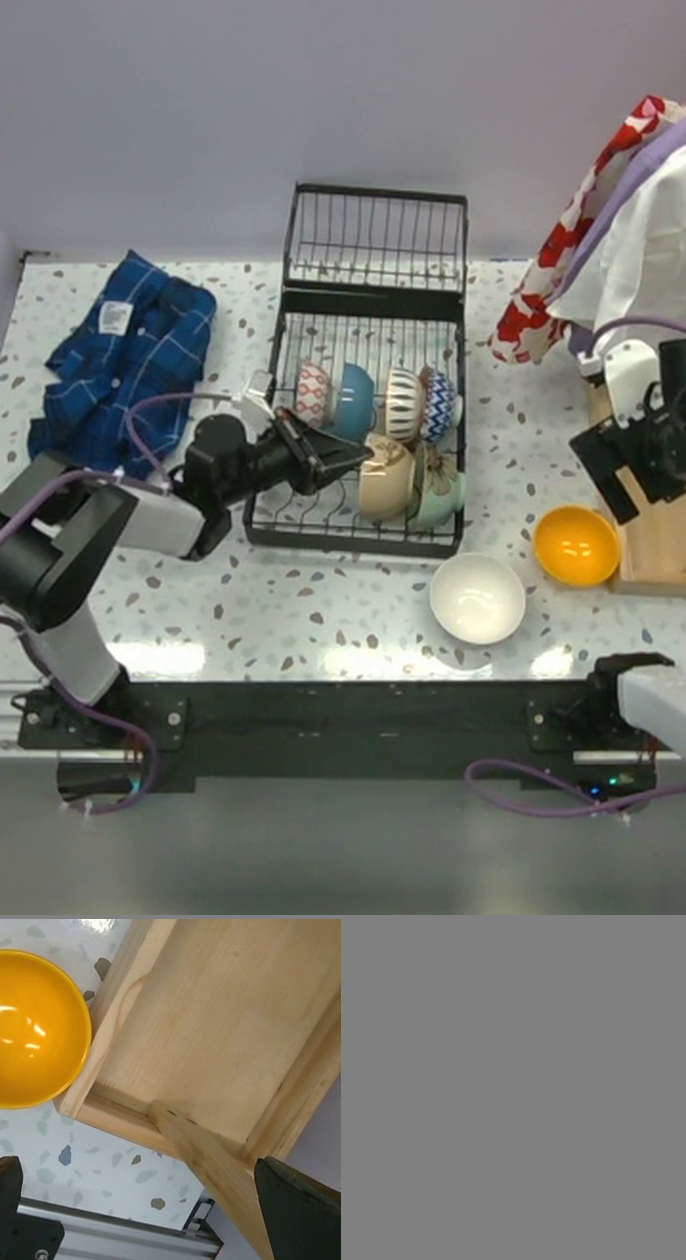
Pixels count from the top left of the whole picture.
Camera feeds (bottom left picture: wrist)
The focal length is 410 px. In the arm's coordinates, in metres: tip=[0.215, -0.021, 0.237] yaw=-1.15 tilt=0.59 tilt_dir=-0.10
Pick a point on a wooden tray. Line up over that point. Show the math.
Wooden tray: pixel (268, 989)
Where the gripper would land: (59, 1047)
Offset right in the picture ≈ 0.205 m
Offset up in the picture ≈ 0.035 m
Picture right, in the arm's axes = (cos(yaw), sin(yaw)) = (cos(-1.15), sin(-1.15)) = (0.408, -0.913)
Picture up, in the arm's axes = (-sin(yaw), cos(yaw)) = (0.913, 0.408)
Move = offset right × picture right + offset up × picture up = 0.205 × (0.408, -0.913) + 0.035 × (0.913, 0.408) = (0.116, -0.173) m
Goal = tip + move = (0.215, -0.021) + (0.116, -0.173) = (0.331, -0.194) m
Distance to move = √(0.116² + (-0.173)²) = 0.208 m
Lined up already (within 0.02 m)? 0.208 ≥ 0.02, so no
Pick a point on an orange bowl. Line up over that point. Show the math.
Orange bowl: pixel (8, 1028)
Where the gripper would land: (59, 1047)
Offset right in the picture ≈ -0.036 m
Offset up in the picture ≈ 0.014 m
Picture right, in the arm's axes = (cos(yaw), sin(yaw)) = (cos(-1.15), sin(-1.15)) = (0.408, -0.913)
Picture up, in the arm's axes = (-sin(yaw), cos(yaw)) = (0.913, 0.408)
Move = offset right × picture right + offset up × picture up = -0.036 × (0.408, -0.913) + 0.014 × (0.913, 0.408) = (-0.002, 0.039) m
Goal = tip + move = (0.215, -0.021) + (-0.002, 0.039) = (0.213, 0.018) m
Distance to move = √((-0.002)² + 0.039²) = 0.039 m
Lined up already (within 0.02 m)? 0.039 ≥ 0.02, so no
